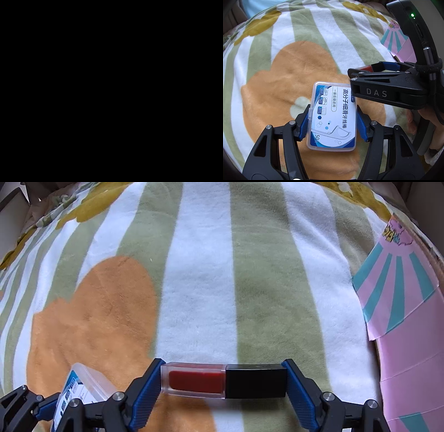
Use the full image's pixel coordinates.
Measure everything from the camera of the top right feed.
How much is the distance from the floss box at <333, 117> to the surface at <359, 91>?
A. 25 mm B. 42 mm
B.
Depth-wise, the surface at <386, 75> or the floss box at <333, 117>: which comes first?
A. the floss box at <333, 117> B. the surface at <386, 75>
B.
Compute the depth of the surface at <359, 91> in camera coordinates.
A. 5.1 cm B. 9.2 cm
B.
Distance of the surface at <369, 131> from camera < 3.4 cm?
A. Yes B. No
B.
